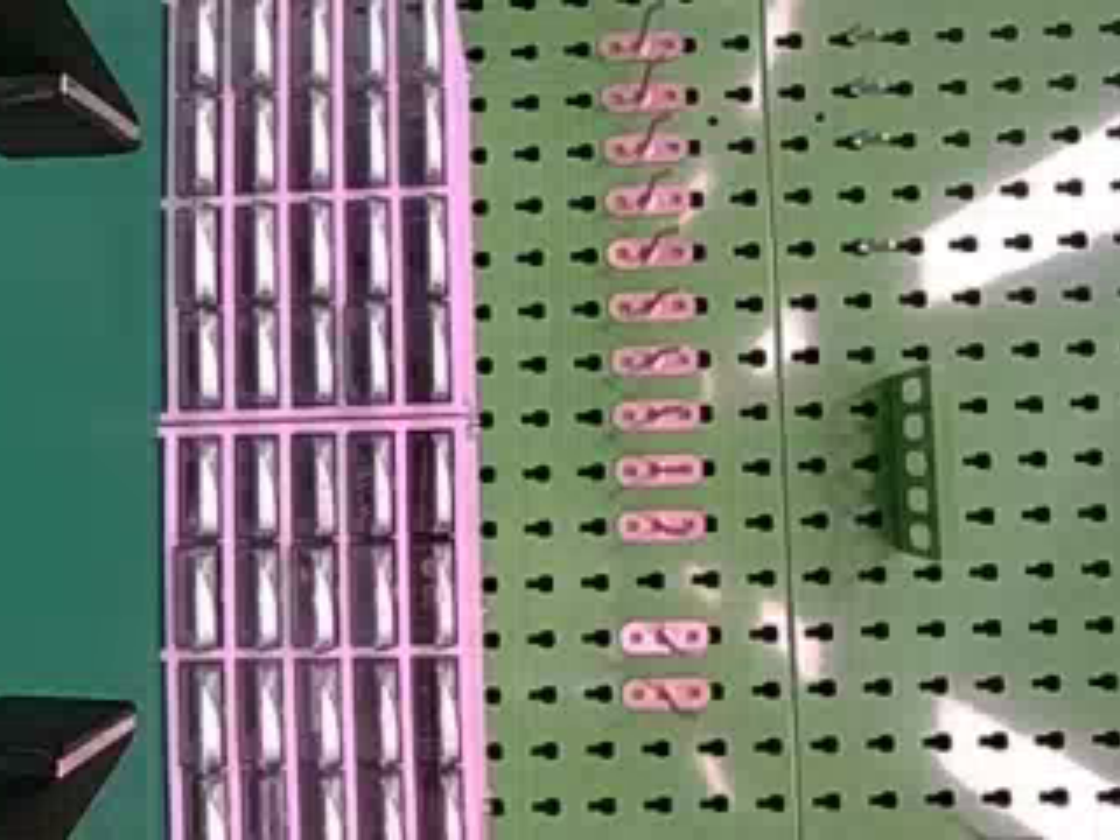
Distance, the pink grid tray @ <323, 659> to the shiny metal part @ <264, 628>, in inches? ~1.9 in
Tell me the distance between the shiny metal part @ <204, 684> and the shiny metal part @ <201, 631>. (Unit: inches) ~1.4 in
